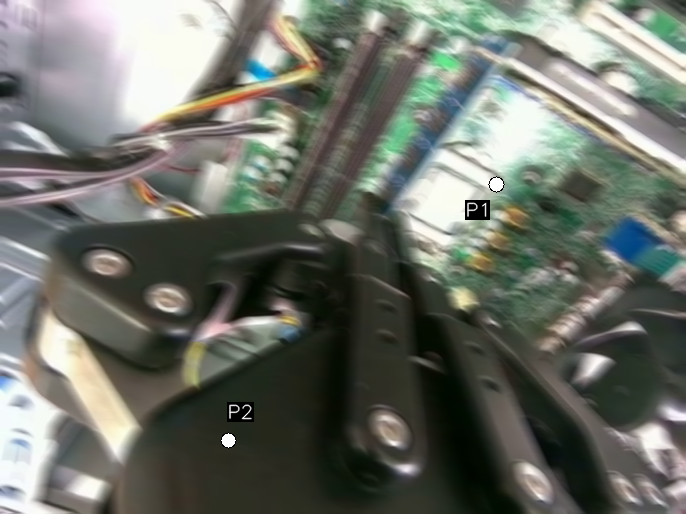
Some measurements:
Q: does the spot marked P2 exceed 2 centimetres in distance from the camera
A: yes
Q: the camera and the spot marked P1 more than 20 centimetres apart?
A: yes
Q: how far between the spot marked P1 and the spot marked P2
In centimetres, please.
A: 22.6 centimetres
